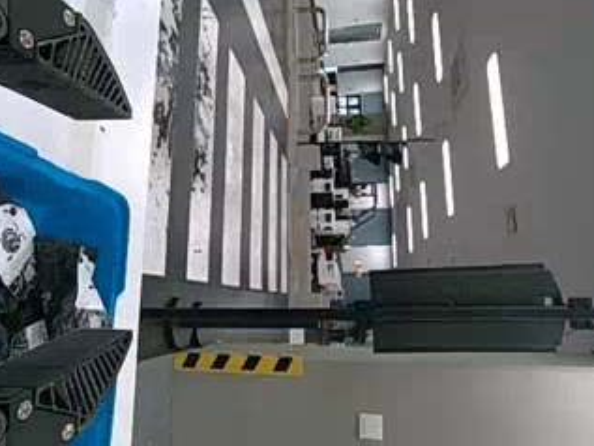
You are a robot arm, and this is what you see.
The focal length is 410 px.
Measured from the camera, point (12, 248) is 376 mm away.
In the depth comparison of point (38, 216) and point (484, 109), the closer one is point (38, 216).
The scene depth at point (450, 283) is 1671 mm.
